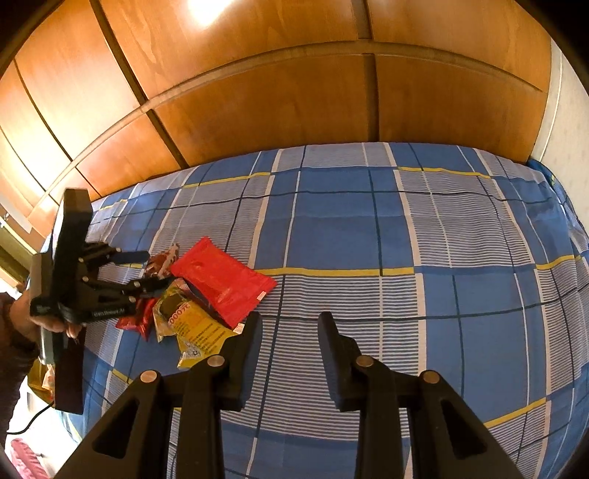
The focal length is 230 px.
more distant of the spot at pixel (x=337, y=227) / the spot at pixel (x=302, y=345): the spot at pixel (x=337, y=227)
the spot at pixel (x=317, y=434) distance to camera: 14 centimeters
camera range to the spot at pixel (x=324, y=251): 23 centimeters
the spot at pixel (x=321, y=104) camera depth: 29 centimeters
range to the spot at pixel (x=197, y=153): 39 centimeters
straight-line distance the spot at pixel (x=324, y=251) to the spot at pixel (x=323, y=411): 15 centimeters
